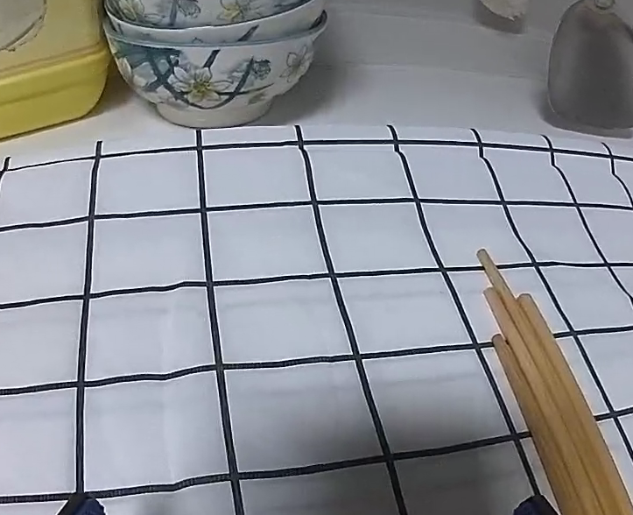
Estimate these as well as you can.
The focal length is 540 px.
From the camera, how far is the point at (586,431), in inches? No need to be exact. 6 inches
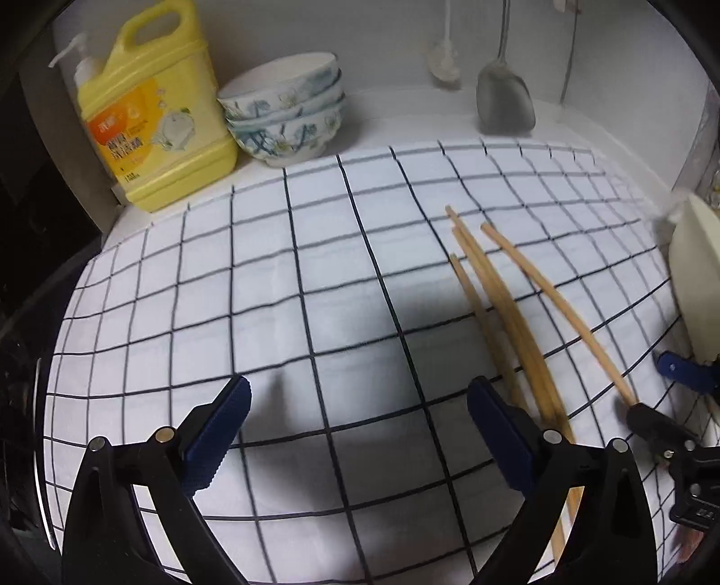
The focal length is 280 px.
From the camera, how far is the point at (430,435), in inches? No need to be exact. 4 inches
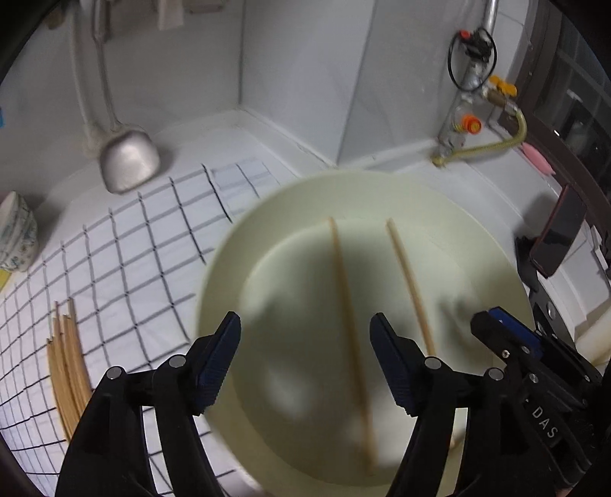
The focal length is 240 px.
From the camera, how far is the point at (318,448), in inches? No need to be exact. 5 inches
